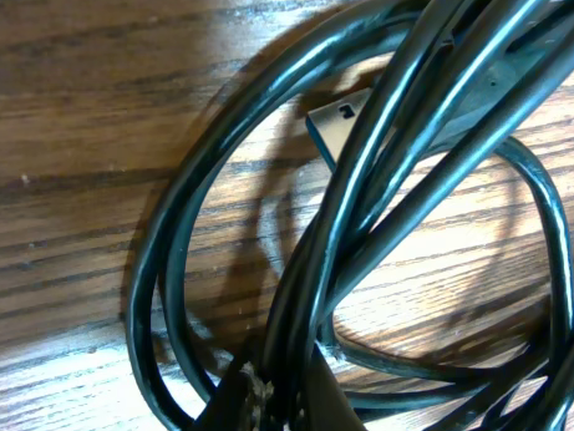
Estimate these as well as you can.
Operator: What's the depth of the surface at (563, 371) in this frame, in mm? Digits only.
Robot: 108
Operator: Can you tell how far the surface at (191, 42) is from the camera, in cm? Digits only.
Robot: 6.0
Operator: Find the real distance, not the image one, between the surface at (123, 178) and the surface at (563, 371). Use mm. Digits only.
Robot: 120
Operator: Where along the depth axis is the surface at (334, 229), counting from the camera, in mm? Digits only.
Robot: 69
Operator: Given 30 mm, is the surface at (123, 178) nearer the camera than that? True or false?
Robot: False
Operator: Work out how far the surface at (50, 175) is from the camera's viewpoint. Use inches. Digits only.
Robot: 2.4
